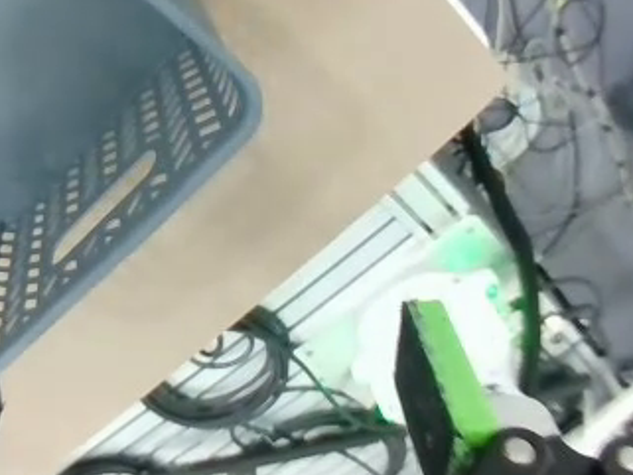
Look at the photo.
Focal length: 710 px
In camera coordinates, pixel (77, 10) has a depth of thirty-six centimetres.
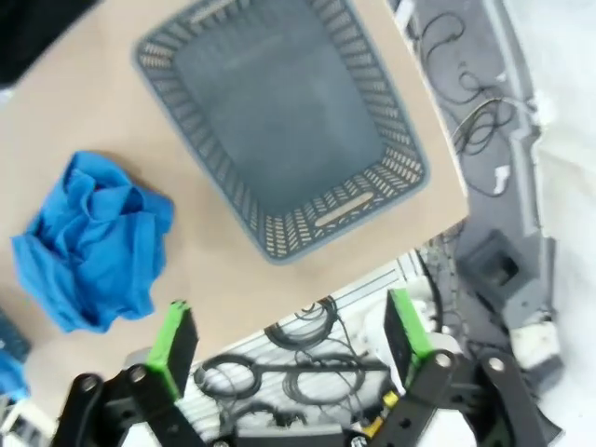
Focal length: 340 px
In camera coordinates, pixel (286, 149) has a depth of forty-six centimetres.
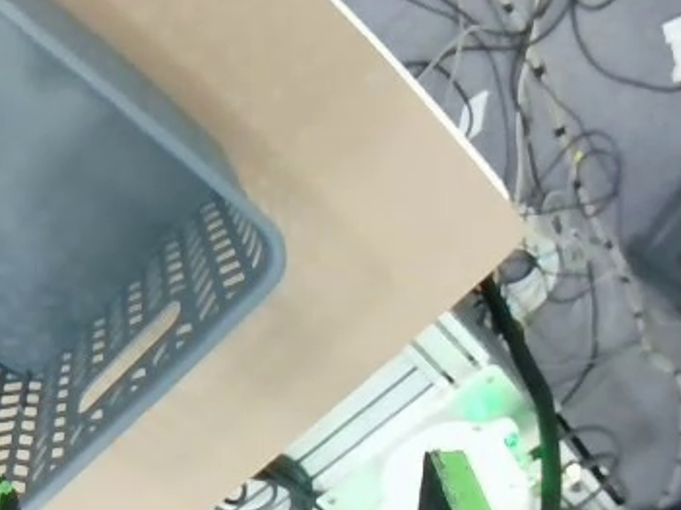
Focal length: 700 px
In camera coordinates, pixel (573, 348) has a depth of one hundred seventy-three centimetres.
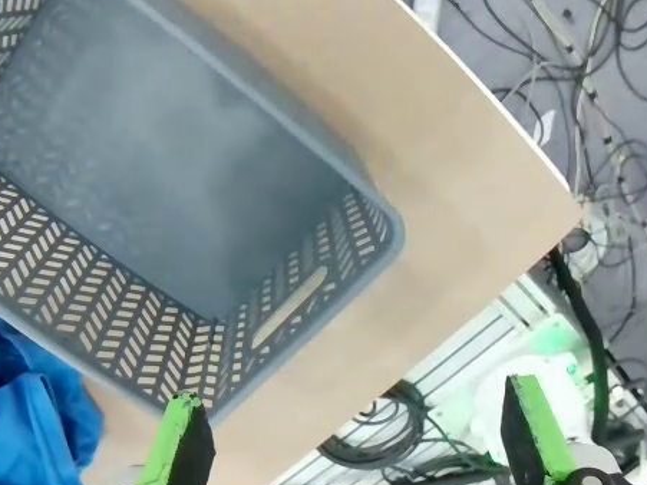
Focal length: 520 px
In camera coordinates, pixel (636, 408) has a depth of seventy-four centimetres.
